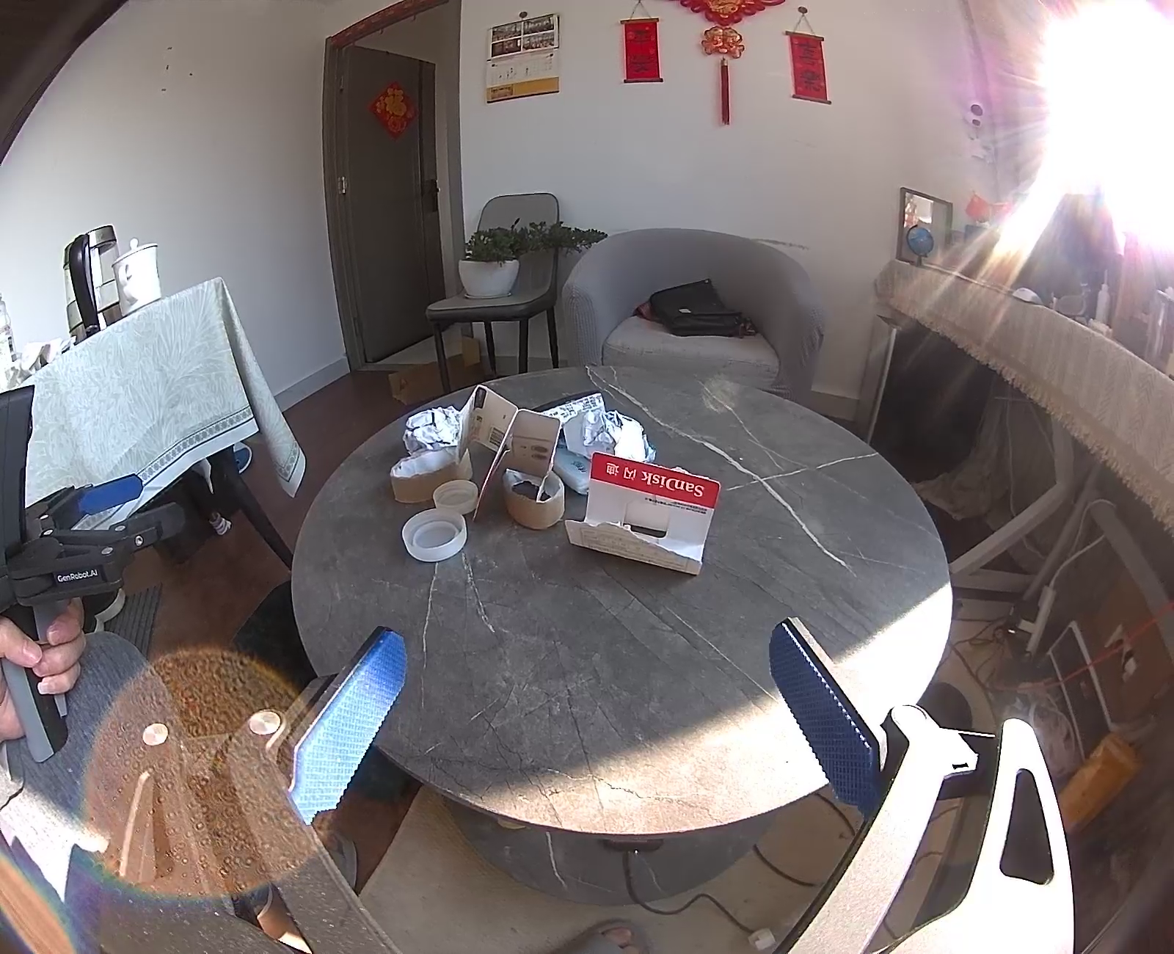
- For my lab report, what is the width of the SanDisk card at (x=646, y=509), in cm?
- 5.3 centimetres
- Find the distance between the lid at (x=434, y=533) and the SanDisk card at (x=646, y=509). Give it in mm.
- 132 millimetres
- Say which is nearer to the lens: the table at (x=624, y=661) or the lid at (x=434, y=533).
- the table
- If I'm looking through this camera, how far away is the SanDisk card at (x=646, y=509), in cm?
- 26.3 centimetres
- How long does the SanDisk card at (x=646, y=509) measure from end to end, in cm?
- 7.5 centimetres
